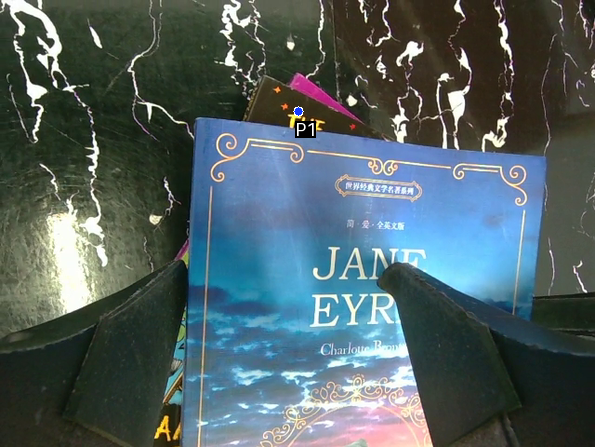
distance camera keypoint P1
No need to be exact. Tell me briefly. 17 cm, roughly.
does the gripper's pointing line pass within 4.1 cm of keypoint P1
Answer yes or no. Yes
